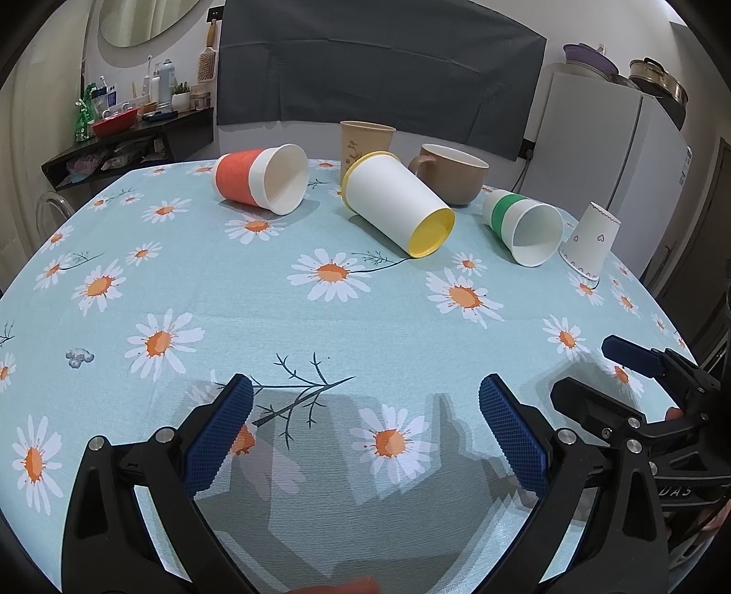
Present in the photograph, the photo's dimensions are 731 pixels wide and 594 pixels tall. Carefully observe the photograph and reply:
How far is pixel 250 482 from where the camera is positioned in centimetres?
9.4

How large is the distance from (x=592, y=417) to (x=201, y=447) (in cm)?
14.7

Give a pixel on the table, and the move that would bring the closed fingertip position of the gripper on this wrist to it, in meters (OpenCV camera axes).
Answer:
(192, 283), offset (-0.123, -0.045, 0.044)

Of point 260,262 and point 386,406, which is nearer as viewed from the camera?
point 386,406

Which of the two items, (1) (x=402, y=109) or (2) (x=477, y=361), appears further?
(1) (x=402, y=109)

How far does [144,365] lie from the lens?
4.73 inches

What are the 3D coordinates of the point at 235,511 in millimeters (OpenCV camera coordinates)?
(-53, 88, 82)

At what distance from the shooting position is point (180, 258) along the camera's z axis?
194 millimetres

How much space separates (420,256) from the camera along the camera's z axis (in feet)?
0.791

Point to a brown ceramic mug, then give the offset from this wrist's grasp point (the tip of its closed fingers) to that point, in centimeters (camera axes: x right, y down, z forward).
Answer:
(450, 174), offset (10.8, -18.9, 18.7)

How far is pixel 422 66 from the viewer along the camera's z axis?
2.232ft

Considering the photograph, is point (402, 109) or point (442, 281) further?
point (402, 109)

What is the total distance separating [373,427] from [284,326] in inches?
3.08

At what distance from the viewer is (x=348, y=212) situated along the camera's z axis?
29.0cm

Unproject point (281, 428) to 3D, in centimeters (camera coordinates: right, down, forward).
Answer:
(-3.8, 6.0, 11.6)

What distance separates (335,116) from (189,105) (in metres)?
0.516

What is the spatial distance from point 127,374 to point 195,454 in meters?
0.100

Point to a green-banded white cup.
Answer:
(523, 226)

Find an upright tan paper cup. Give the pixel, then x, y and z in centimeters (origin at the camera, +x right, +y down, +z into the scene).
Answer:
[366, 144], at (0.2, -17.8, 29.3)

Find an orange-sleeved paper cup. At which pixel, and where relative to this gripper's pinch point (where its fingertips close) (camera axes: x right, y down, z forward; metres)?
(261, 179), offset (-0.090, -0.137, 0.087)

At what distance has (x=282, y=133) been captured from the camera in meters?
0.816

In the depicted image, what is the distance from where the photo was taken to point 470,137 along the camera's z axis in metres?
0.870
